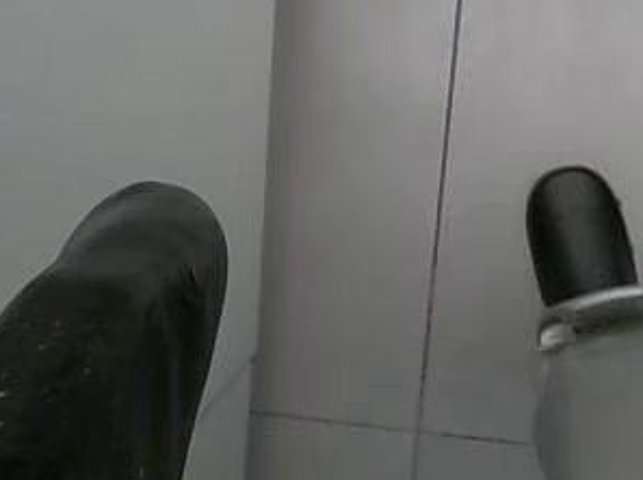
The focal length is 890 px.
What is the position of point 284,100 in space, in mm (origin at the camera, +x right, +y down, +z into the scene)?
(-26, -104, 663)

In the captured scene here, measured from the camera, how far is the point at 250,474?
28.67 inches

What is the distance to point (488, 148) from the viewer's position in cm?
64.0

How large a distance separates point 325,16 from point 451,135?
12.7 cm

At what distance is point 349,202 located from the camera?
669 millimetres

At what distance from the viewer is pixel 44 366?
0.069m

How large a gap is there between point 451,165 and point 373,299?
120 mm

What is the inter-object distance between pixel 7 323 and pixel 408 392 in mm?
632

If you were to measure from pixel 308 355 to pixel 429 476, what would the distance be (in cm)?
13.4

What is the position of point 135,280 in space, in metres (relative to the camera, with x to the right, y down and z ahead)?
(-0.016, 0.003, 0.082)

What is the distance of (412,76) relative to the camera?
641 millimetres

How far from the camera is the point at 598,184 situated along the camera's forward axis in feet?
2.044

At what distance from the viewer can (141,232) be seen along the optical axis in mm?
93

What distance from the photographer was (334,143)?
0.663 metres

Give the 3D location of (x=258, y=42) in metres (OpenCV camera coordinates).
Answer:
(-0.040, -0.130, 0.585)

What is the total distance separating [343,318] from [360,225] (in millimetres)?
75

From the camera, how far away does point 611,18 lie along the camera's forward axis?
1.978 ft
